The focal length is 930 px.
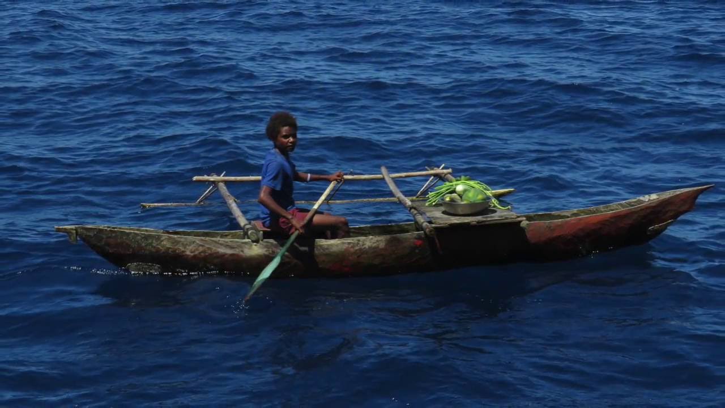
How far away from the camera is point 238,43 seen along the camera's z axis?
1916 centimetres

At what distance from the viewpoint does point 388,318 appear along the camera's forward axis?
8375mm

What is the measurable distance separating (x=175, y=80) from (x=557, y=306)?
10273 millimetres

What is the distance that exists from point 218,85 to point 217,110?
133 cm

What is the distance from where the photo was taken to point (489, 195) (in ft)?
30.7

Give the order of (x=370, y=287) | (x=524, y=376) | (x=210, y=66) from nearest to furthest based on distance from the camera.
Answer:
(x=524, y=376), (x=370, y=287), (x=210, y=66)

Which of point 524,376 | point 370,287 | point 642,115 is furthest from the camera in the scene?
point 642,115

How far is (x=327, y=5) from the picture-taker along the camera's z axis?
72.8 ft

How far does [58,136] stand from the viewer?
46.5 ft

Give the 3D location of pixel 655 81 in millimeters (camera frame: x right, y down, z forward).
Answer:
(5100, -2133, 16156)

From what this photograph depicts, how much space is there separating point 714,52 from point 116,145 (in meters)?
11.0

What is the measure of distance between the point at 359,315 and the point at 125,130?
7283 mm

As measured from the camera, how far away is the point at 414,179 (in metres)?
12.6

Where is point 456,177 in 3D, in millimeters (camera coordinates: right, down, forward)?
(1273, -355, 12531)

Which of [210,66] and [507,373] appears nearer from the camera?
[507,373]

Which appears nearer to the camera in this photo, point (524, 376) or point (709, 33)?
point (524, 376)

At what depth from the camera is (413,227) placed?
377 inches

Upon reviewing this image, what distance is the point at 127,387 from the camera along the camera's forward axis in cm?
724

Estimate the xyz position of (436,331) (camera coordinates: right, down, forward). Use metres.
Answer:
(0.65, 1.11, 8.12)

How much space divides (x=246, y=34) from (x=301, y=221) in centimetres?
1171

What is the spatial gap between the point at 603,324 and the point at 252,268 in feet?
11.0

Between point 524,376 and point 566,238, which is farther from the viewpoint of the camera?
point 566,238

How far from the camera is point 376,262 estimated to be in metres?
9.11
